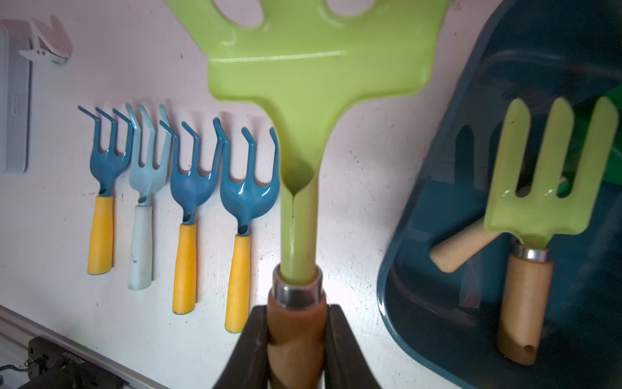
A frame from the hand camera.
> The spot at pixel <291, 48> to the spot at pixel <553, 75>, how far?
[A] 148.4 cm [B] 80.9 cm [C] 24.1 cm [D] 44.1 cm
[C]
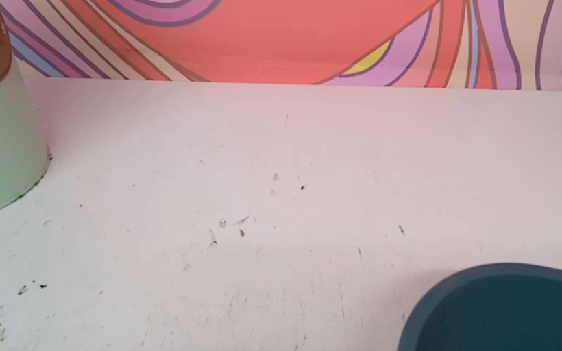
> The spot at pixel <197, 41> to the spot at pixel <79, 225>, how far?
[A] 22.5 cm [B] 9.0 cm [C] 14.2 cm
[A]
